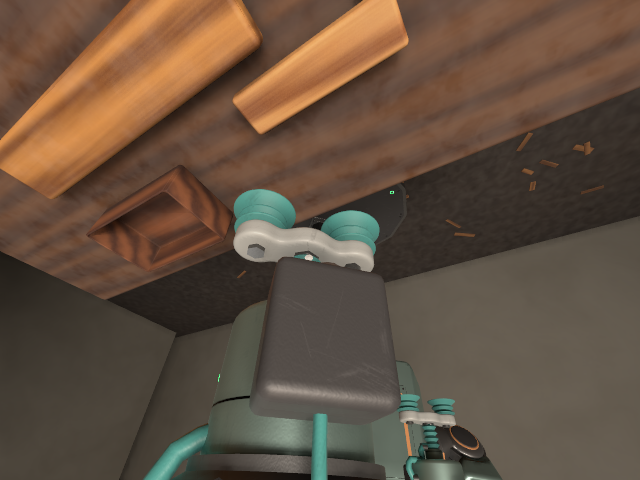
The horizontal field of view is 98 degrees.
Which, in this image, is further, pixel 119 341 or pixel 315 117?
pixel 119 341

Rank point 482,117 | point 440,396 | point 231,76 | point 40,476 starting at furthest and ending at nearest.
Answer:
point 40,476
point 440,396
point 482,117
point 231,76

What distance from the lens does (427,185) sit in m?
1.42

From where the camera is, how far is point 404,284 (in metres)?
2.00

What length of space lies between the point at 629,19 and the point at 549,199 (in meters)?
1.44

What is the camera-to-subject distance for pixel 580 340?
4.393 ft

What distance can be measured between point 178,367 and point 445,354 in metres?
2.40

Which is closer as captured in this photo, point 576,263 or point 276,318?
point 276,318

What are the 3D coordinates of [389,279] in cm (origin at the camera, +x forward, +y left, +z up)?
(205.3, -50.9, -28.9)

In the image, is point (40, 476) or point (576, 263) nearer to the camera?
point (576, 263)

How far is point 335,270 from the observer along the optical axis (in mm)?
78

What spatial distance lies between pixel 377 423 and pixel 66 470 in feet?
8.30

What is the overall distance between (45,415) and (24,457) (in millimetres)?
224

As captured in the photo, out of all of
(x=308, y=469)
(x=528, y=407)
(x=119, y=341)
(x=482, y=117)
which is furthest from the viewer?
(x=119, y=341)

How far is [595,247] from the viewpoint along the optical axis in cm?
154.0

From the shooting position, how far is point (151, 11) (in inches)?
11.58

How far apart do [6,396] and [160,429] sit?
1038mm

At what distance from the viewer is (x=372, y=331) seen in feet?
0.22

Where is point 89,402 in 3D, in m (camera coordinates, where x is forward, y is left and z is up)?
(2.116, 1.739, -1.226)

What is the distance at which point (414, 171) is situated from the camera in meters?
0.46

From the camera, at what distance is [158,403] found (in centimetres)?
252.0

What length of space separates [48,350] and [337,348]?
2856mm

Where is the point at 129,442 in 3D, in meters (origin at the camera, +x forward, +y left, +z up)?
(2.256, 1.532, -1.628)
